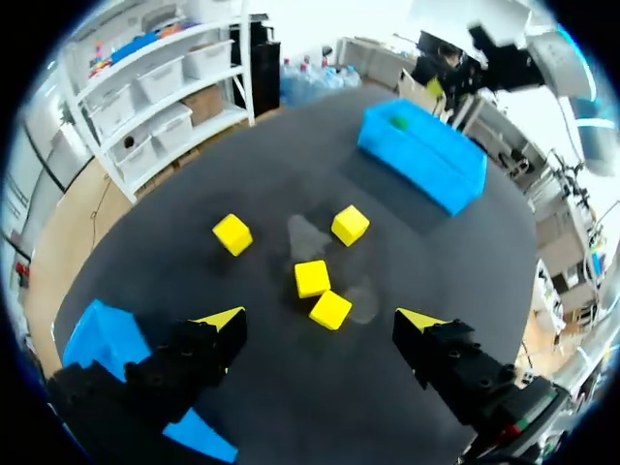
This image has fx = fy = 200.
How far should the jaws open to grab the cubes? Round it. I'd put it at 3 cm.
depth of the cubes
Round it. 20 cm or so.
